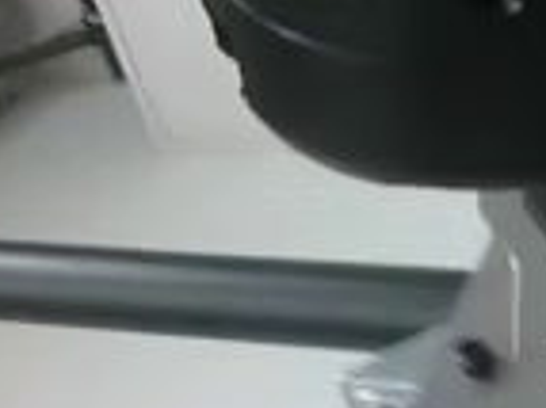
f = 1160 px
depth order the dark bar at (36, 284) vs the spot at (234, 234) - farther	the spot at (234, 234)
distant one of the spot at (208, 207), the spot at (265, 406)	the spot at (208, 207)
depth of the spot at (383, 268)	0.38 metres
